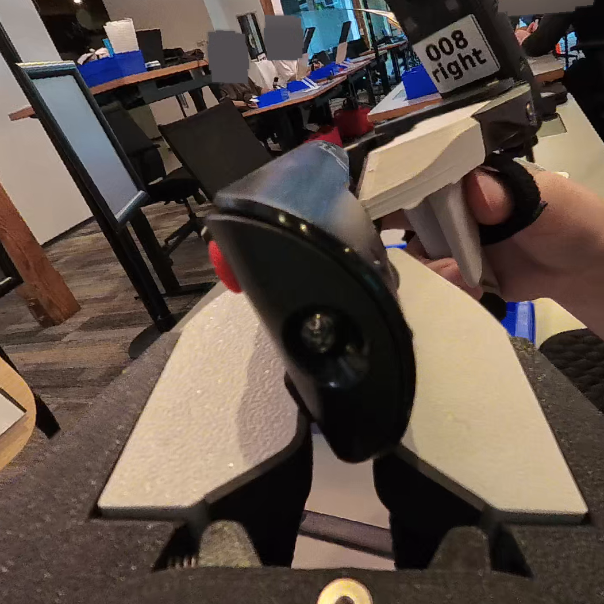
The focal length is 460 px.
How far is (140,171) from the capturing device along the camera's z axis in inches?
125.69

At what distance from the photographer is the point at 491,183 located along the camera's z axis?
0.551 feet

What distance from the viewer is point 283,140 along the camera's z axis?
449.6 centimetres

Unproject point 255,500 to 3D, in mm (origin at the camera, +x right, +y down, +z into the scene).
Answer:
(-6, 29, 70)

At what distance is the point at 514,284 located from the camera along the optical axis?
24.9 cm

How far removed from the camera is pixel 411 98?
1900mm

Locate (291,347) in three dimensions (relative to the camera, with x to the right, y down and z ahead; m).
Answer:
(-0.001, 0.006, 0.066)

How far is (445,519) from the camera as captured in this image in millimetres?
68

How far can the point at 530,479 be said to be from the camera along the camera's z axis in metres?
0.065

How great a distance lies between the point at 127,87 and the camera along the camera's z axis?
7.578 ft

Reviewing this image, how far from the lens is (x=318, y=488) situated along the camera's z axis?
1.396 feet

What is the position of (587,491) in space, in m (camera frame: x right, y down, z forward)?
(0.041, 0.027, 0.063)
